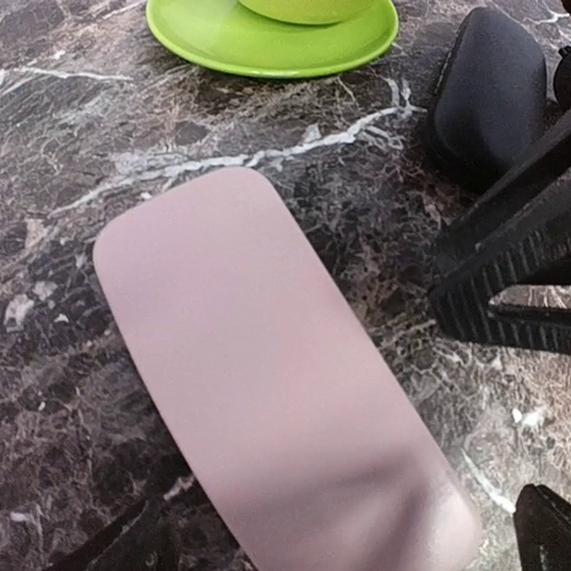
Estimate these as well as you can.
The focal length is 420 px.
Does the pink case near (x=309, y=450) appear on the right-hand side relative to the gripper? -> No.
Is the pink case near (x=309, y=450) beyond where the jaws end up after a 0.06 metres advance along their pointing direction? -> No.
